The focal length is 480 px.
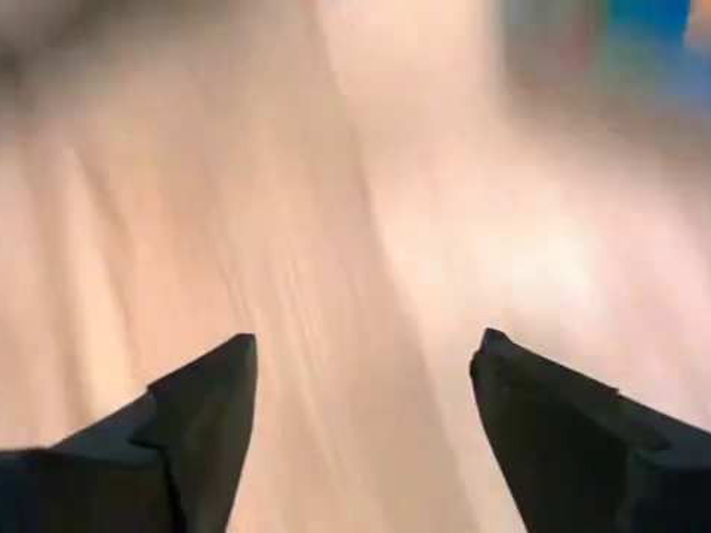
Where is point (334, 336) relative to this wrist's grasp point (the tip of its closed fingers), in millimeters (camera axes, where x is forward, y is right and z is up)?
(179, -16, -23)

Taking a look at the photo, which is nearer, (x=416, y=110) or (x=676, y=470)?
(x=676, y=470)

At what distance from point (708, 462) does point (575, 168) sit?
0.764 ft

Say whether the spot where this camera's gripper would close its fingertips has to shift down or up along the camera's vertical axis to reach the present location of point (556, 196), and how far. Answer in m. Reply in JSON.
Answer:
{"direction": "up", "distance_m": 0.057}

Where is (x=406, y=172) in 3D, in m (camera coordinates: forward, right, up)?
(0.297, 0.031, 0.058)

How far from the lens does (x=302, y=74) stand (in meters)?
0.339

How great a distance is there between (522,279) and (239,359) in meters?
0.207

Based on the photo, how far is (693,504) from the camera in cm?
5.4

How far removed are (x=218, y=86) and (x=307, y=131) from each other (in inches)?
3.71

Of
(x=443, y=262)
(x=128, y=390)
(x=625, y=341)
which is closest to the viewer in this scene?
(x=625, y=341)

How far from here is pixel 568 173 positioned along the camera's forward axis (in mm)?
265

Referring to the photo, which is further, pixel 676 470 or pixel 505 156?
pixel 505 156

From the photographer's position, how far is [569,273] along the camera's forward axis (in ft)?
0.836

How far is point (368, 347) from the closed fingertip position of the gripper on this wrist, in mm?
173

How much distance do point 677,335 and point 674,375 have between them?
0.019 metres

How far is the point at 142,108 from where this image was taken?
15.33 inches

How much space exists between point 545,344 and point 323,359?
0.403ft

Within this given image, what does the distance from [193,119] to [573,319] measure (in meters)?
0.300

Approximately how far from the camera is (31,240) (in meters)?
0.402

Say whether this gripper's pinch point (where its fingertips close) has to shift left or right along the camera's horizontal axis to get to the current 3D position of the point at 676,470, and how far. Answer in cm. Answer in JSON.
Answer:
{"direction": "right", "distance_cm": 3.3}

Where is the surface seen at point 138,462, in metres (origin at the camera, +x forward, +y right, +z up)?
(0.050, -0.023, -0.021)

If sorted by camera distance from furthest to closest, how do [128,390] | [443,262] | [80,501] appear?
[128,390]
[443,262]
[80,501]

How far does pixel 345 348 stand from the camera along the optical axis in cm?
28.5

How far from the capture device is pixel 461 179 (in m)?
0.284

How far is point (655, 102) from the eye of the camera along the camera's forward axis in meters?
0.258

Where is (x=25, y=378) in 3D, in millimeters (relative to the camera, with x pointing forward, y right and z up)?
(368, -267, -91)

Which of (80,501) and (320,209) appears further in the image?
(320,209)
